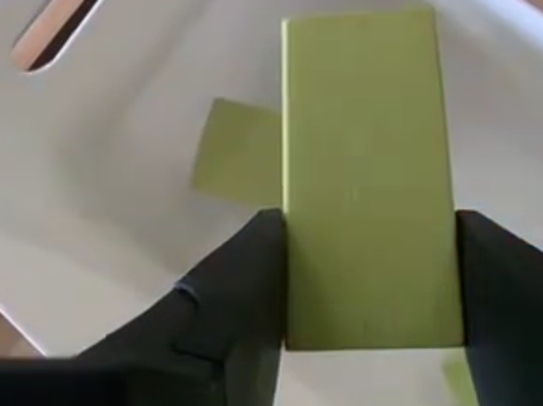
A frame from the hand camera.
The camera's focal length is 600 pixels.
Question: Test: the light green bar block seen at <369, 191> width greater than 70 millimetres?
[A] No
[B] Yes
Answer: [A]

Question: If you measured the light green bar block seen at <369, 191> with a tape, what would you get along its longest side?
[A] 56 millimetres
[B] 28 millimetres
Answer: [A]

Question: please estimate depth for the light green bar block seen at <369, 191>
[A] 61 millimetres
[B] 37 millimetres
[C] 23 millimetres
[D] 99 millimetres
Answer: [D]

